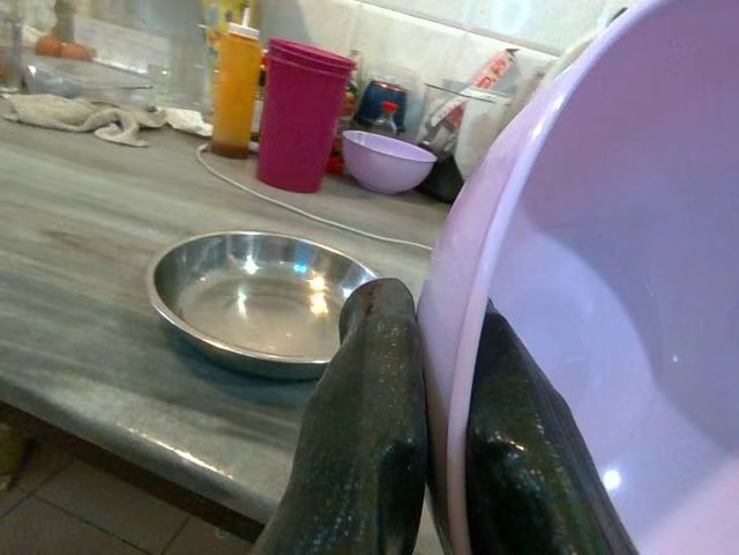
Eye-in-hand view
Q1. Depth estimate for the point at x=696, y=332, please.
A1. Approximately 13.7 cm

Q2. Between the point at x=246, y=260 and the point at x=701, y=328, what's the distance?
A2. Approximately 28.3 cm

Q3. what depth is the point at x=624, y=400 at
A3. Approximately 13.8 cm

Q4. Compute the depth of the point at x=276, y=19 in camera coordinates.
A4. Approximately 84.7 cm

